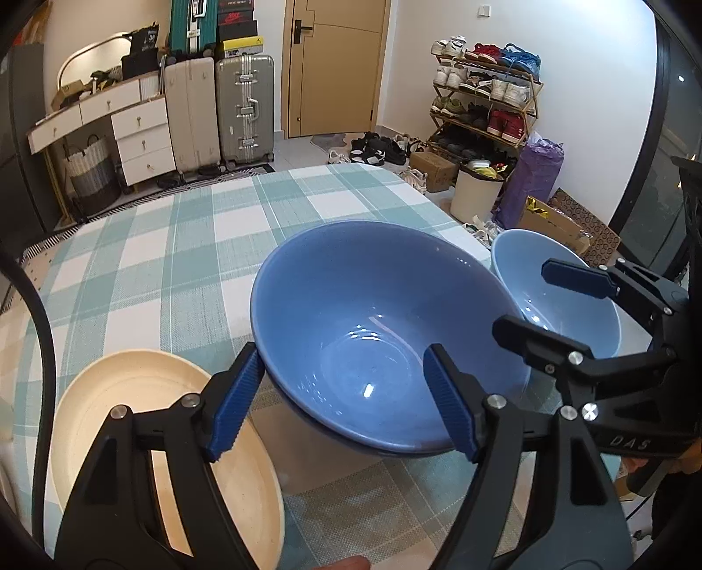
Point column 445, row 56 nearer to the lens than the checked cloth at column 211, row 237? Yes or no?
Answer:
No.
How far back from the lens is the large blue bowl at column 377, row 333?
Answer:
The camera is 22.5 cm from the large blue bowl at column 377, row 333.
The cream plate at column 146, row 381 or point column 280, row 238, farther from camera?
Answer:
That's point column 280, row 238.
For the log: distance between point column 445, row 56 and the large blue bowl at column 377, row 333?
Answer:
approx 242.9 cm
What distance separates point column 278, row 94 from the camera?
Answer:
It's 218.9 cm away.
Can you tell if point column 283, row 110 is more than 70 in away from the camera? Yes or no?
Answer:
Yes.
